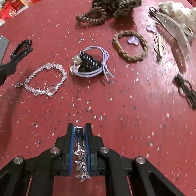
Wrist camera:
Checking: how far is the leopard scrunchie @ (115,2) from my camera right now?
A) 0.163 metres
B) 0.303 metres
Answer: A
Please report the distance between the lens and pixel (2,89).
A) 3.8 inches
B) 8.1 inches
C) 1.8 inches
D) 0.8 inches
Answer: B
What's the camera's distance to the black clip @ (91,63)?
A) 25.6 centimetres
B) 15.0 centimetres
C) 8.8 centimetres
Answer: B
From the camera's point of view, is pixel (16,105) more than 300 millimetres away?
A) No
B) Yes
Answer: A
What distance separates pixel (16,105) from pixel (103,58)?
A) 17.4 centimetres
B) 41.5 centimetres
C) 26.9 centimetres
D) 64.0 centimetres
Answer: A
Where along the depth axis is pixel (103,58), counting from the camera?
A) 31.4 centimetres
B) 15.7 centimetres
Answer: B
